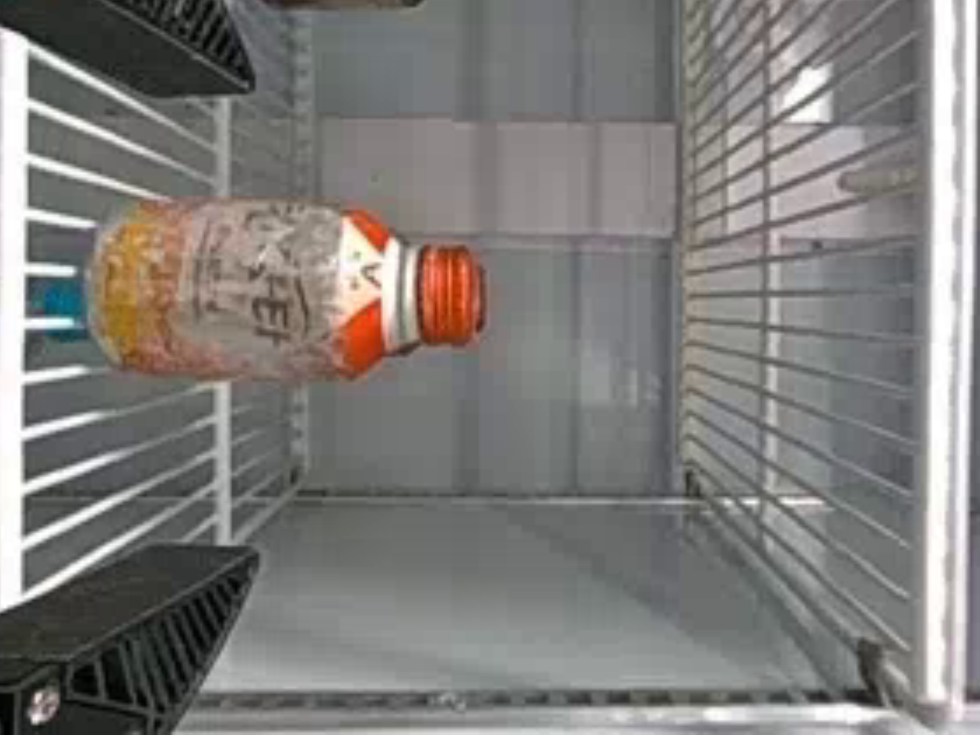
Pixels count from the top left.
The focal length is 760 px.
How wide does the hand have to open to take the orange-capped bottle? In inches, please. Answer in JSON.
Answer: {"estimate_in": 2.4}
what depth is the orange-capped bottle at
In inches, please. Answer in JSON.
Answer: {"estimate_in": 10.1}
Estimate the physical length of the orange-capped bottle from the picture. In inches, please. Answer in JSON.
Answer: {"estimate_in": 5.3}
